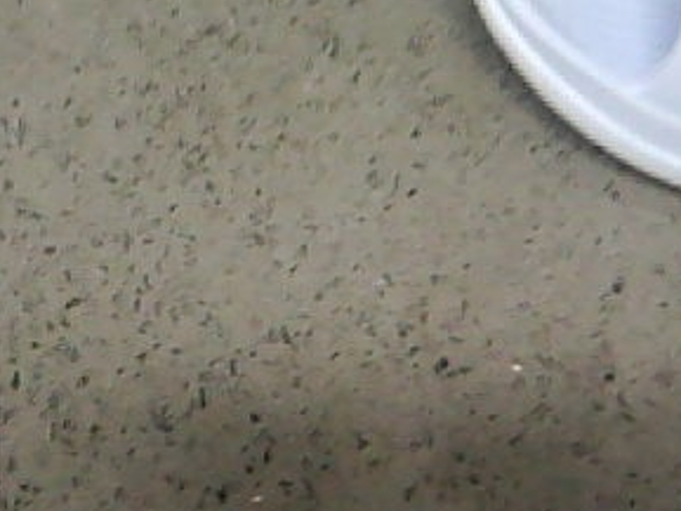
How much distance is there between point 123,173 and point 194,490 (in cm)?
7.2

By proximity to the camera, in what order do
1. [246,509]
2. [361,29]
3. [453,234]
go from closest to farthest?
[246,509]
[453,234]
[361,29]

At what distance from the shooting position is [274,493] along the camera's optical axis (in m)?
0.228

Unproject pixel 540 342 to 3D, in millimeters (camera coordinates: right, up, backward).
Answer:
(41, -18, -238)

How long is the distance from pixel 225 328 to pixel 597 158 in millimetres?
90

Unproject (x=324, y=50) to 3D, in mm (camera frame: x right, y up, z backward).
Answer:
(-4, 48, -267)

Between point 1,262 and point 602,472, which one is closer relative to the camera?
point 602,472

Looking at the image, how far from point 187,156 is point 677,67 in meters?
0.107

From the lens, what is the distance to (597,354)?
0.237 meters

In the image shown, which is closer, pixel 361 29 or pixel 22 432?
pixel 22 432

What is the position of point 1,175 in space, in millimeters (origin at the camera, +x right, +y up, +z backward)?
(-75, 18, -257)

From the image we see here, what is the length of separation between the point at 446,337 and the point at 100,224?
0.257 feet

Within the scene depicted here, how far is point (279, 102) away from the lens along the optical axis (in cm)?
26.2

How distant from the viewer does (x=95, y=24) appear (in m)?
0.271

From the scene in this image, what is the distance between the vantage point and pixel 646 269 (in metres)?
0.244

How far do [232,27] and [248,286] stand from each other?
66 millimetres

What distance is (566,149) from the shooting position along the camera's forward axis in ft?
0.842

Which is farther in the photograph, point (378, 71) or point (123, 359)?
point (378, 71)

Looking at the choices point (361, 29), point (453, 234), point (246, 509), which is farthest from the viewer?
point (361, 29)

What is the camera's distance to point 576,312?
241 mm

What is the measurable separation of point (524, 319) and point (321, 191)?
0.169 feet

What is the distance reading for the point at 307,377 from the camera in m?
0.237

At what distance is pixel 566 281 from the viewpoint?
0.244 meters
